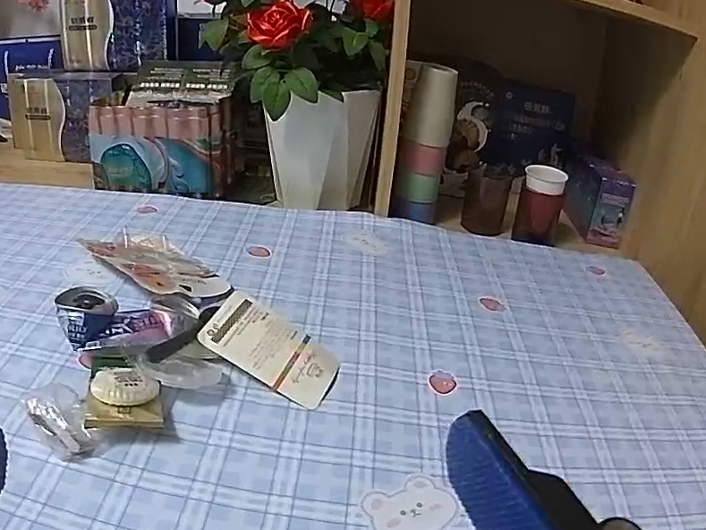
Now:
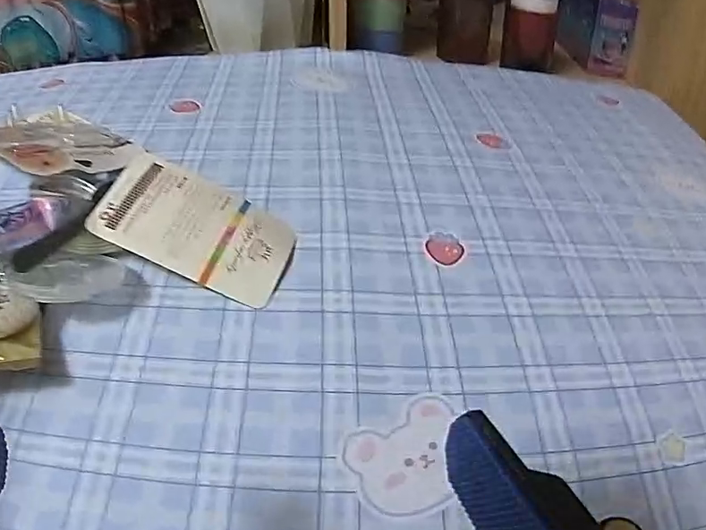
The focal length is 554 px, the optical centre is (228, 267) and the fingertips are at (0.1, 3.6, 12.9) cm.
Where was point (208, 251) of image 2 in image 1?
[280, 367]
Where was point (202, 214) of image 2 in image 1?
[278, 341]
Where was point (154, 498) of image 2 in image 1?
[238, 518]
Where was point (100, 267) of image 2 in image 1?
[202, 368]
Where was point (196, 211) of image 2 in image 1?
[274, 338]
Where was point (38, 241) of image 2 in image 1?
[163, 343]
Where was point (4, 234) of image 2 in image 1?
[130, 332]
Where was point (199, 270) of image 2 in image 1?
[274, 379]
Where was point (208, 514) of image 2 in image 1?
out of view
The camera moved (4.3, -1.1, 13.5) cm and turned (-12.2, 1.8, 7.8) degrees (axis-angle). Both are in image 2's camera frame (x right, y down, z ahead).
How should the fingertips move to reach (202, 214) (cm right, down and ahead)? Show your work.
Same point in image 1: (278, 341)
Lens distortion: small
Without the rotation = (278, 341) rotated by (12.2, -1.8, -7.8) degrees = (262, 217)
Shift in x = 262 − 202 = 60 px
Pixels from centre = 262 − 228 = 34 px
Depth = (focal length × move right − pixels from centre × move ahead) / shift = (554 × 4.3 − 34 × 13.5) / 60 = (2382.2 − 459) / 60 = 1923.2 / 60 = 32.1 cm
Right of the camera = (x − centre x) × depth / focal length = (202 − 228) × 32.1 / 554 = -1.5 cm
Down from the camera = (y − centre y) × depth / focal length = (214 − 267) × 32.1 / 554 = -3.1 cm
Offset = (right, down, depth) − fingertips = (-1.5, -3.1, 32.1) − (0.1, 3.6, 12.9) = (-1.6, -6.7, 19.2) cm
Would closing now pinch that exact spot? no
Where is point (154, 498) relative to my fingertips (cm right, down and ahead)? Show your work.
Same point in image 1: (238, 518)
Lens distortion: too large to triangulate
Depth ≈ 21.2 cm
Right of the camera ≈ -3.1 cm
Down from the camera ≈ 9.5 cm
Offset = (right, down, depth) − fingertips = (-3.1, 9.5, 21.2) − (0.1, 3.6, 12.9) = (-3.2, 5.9, 8.3) cm
Would closing now pinch that exact spot? no
